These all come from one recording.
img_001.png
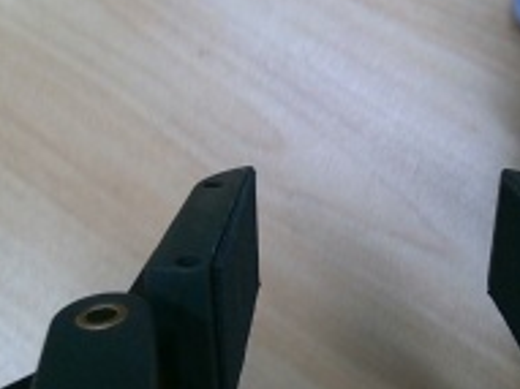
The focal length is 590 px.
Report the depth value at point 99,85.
163 millimeters.
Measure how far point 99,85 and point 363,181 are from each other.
75 millimeters.
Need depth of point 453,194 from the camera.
140 millimeters.
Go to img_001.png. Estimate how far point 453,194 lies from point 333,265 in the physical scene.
34 millimeters.
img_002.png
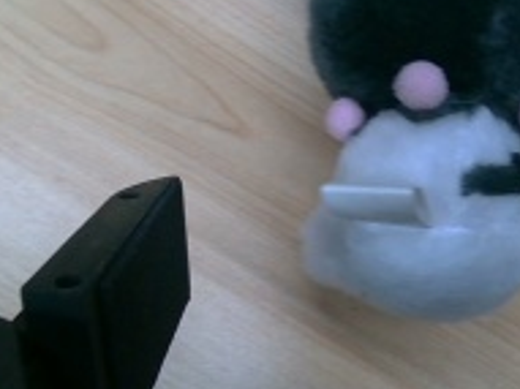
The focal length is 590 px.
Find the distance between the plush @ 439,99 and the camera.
119 millimeters.
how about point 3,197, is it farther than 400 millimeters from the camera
No.
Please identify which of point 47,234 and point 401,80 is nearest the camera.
Point 401,80.
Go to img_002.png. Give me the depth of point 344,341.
168 millimeters.
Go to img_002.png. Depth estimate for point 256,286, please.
172 millimeters.
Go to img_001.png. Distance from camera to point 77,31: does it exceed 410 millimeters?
No.
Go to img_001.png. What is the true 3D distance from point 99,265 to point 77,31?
68 millimeters.
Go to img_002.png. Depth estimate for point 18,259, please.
182 millimeters.
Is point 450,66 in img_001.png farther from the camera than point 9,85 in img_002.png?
No.
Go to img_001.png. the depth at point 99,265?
145 millimeters.
